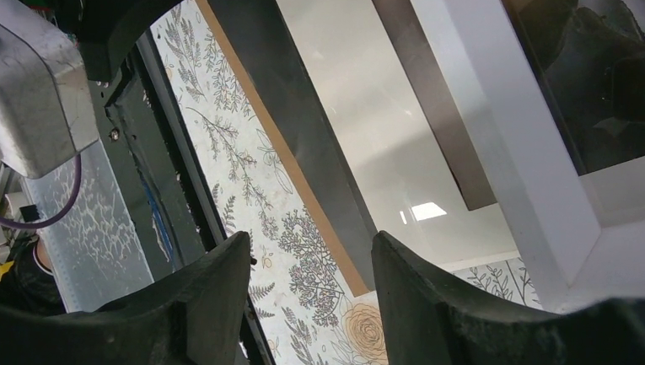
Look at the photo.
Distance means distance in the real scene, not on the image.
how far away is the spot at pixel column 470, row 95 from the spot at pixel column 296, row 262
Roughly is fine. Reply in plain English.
Best guess: 6 in.
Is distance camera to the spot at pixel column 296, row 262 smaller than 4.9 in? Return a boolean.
False
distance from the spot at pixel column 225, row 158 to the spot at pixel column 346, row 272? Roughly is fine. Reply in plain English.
I'd say 5 in.
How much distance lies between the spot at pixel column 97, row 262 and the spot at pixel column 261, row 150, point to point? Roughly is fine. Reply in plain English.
Straight line: 16 in.
